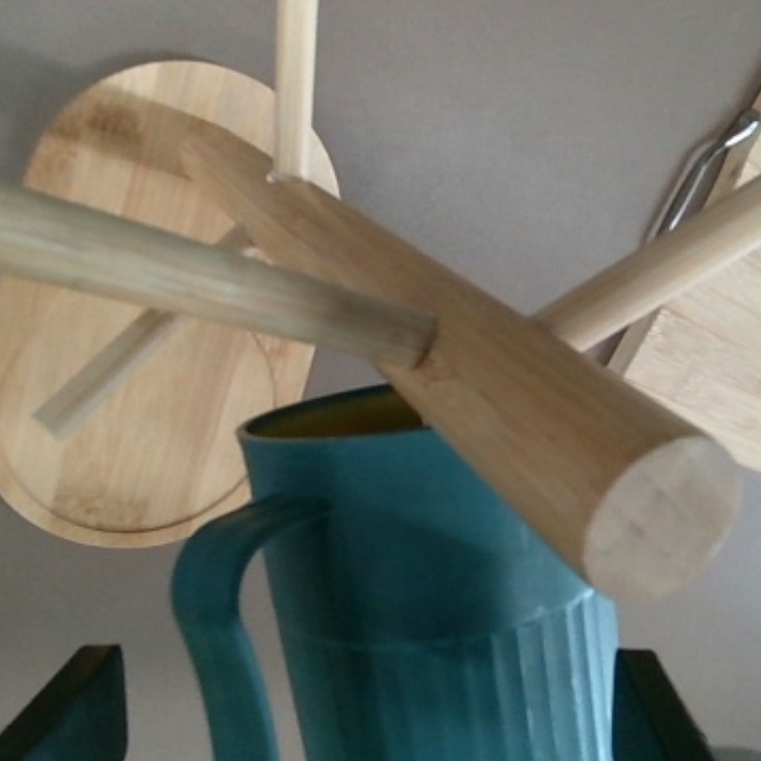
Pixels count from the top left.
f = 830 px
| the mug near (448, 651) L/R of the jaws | right |
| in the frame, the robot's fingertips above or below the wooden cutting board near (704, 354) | below |
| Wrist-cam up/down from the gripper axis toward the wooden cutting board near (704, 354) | up |
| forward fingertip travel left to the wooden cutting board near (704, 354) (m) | 0.328 |
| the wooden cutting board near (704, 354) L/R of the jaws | right |
